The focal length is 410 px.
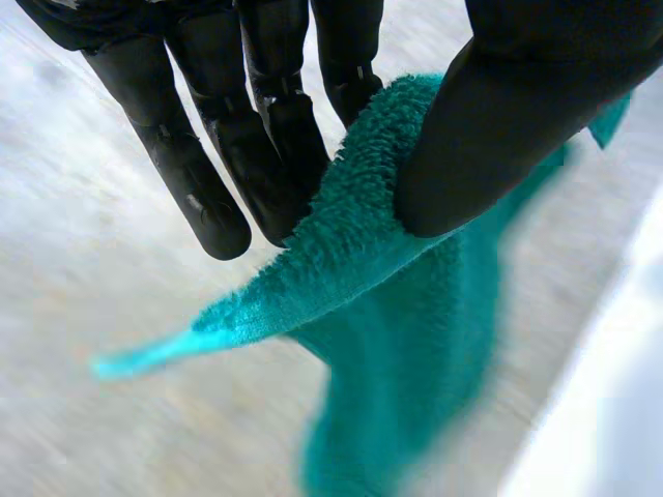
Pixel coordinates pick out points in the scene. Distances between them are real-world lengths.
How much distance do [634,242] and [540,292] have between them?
0.227m

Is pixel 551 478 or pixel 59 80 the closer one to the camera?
pixel 551 478

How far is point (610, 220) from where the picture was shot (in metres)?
0.770

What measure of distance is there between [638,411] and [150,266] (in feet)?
2.333

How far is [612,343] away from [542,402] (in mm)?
144

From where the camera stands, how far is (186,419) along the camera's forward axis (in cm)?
60.1

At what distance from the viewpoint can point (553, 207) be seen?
763 mm

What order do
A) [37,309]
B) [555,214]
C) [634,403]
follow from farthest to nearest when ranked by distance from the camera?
[555,214], [37,309], [634,403]

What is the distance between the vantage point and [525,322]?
69.6cm

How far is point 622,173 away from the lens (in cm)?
80.2

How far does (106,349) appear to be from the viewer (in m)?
0.617

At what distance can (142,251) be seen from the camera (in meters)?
0.662

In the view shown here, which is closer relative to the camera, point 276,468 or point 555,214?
point 276,468

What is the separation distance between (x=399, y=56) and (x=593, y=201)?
1.567ft

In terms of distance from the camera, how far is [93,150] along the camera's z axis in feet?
2.306

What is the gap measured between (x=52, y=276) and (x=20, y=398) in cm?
18.1

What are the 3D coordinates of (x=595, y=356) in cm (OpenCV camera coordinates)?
(41.9, 16.7, 64.2)

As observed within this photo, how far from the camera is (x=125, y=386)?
60.6cm

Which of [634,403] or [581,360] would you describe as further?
[581,360]

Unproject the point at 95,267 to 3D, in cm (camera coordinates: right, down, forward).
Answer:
(-38.0, 2.5, 64.8)

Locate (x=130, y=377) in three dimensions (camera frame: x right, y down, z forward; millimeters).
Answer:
(-306, 190, 610)

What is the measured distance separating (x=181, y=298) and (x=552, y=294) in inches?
24.95

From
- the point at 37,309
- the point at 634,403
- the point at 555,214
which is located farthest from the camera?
the point at 555,214
